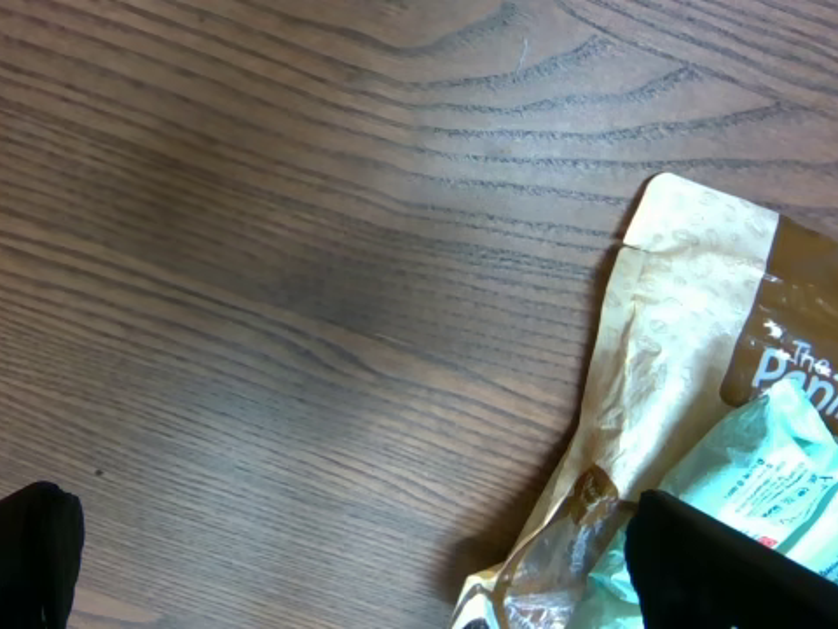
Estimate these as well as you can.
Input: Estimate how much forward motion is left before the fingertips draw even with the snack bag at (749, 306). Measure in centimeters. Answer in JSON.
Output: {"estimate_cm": 9.9}
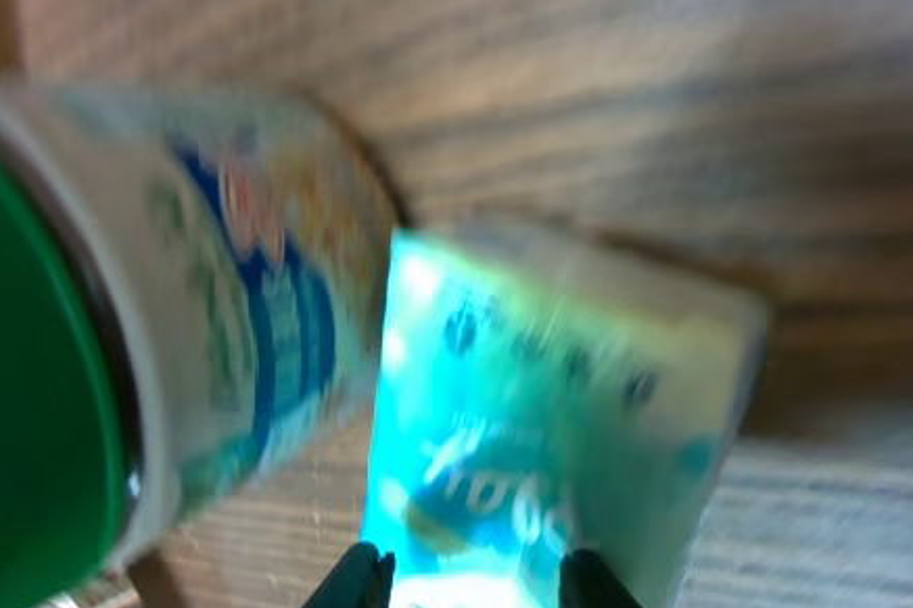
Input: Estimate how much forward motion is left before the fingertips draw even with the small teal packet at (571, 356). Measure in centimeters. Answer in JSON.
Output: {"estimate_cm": 0.8}
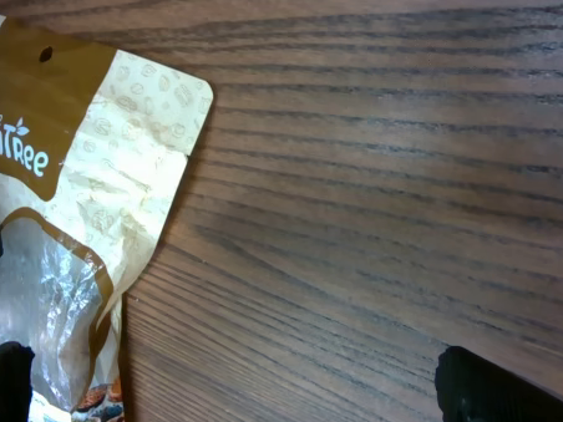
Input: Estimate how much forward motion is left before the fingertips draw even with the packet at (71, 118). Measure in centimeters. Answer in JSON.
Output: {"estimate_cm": 8.5}
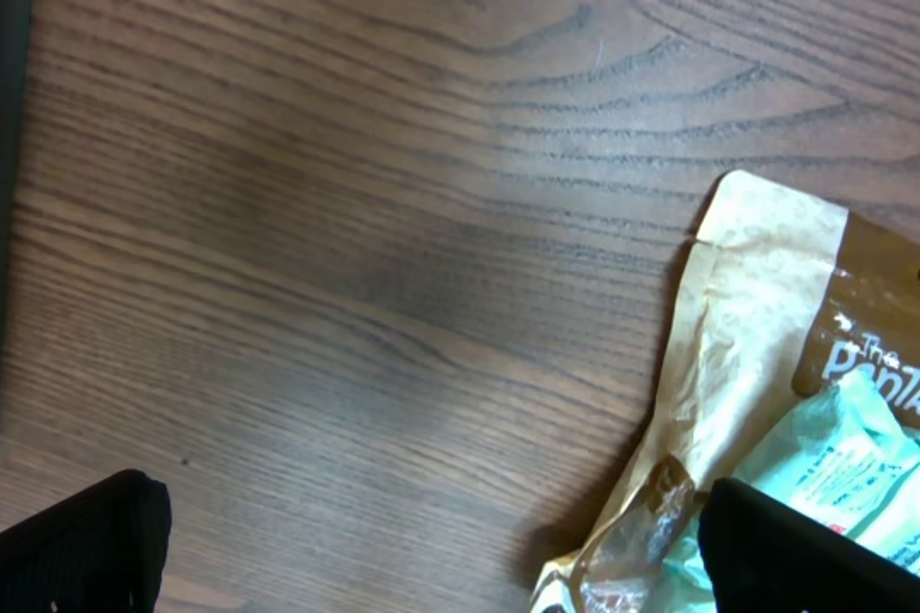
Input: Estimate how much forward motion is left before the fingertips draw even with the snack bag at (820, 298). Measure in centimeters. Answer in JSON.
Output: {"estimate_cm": 10.0}
